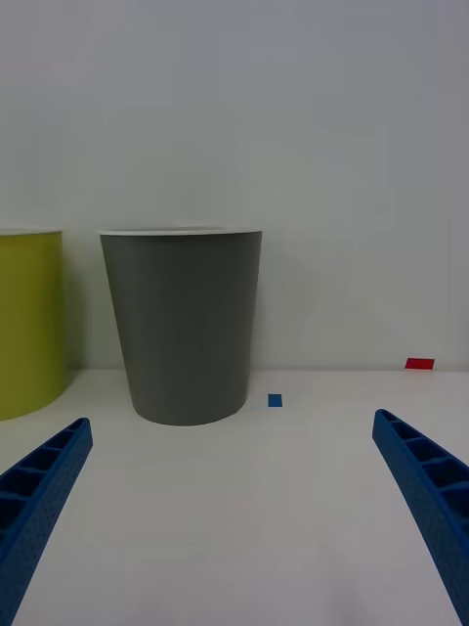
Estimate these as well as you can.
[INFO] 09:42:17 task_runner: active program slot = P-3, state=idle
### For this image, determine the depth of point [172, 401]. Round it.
Roughly 45 centimetres

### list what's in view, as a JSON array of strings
["dark gray round container", "yellow-green container", "small blue square", "small red rectangle", "two blue gripper fingers", "white surface", "white wall"]

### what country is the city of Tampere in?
Finland

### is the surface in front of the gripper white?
Yes, it's white.

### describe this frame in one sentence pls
Two blue gripper fingers frame a white surface with a dark gray tapered container, part of a yellow-green one at the left edge, and small blue and red patches near a white wall.

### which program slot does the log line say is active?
The active program slot is P-3.

